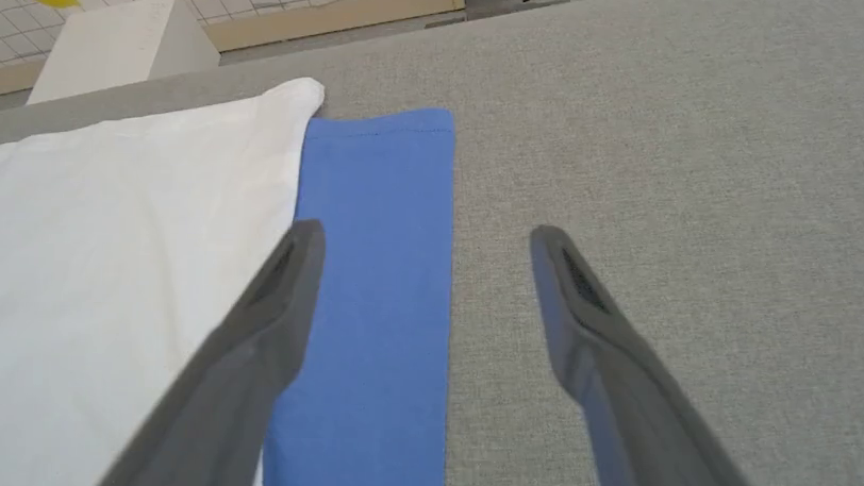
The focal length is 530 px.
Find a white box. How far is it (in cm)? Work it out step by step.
Pixel: (127, 44)
Endpoints: (47, 59), (202, 29)
Size in the image = sqrt((202 - 47)**2 + (59 - 29)**2) = 158 px
Real size ~ 25.8 cm
Depth = focal length * real size / size in the image = 530 * 25.8 / 158 = 86.5 cm
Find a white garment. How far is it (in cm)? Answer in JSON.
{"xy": [32, 299], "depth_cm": 31.8}
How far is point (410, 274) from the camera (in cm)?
27.8
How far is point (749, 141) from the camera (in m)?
0.291
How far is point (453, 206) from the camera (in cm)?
29.7
